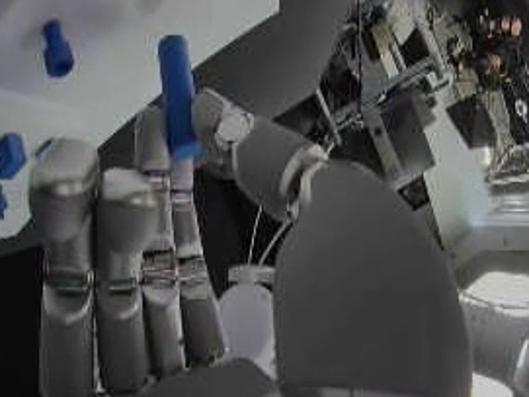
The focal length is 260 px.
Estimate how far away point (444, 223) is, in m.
2.67
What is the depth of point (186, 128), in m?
0.12
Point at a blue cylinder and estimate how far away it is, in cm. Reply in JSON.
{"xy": [174, 55], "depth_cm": 12.2}
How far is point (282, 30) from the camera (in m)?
0.24
